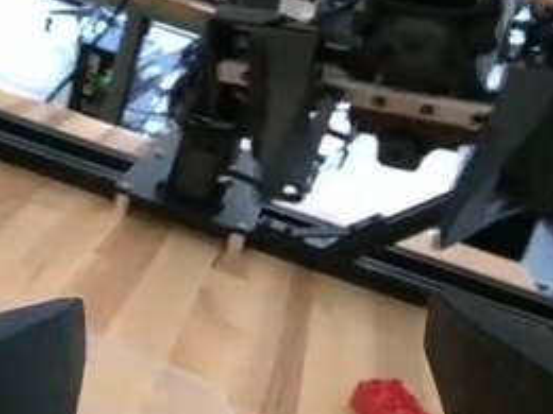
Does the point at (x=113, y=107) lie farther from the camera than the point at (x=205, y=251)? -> Yes.
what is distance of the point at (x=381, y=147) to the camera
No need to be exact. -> Maybe 0.32 metres.
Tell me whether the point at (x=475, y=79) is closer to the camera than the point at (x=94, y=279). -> Yes.
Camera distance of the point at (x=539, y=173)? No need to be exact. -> 0.27 metres from the camera.
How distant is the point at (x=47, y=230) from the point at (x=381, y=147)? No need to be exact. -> Looks like 0.32 metres.
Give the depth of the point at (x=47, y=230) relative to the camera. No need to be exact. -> It's about 0.54 metres away.
